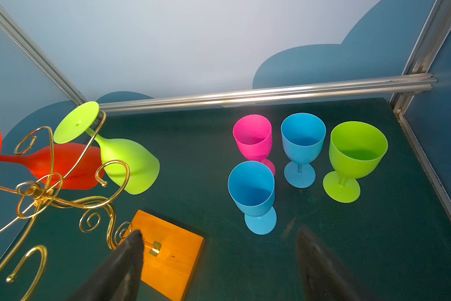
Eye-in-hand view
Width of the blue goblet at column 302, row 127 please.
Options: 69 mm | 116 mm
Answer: 69 mm
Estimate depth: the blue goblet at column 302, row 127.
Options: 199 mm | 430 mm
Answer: 430 mm
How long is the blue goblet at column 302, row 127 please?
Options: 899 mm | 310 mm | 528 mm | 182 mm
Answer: 182 mm
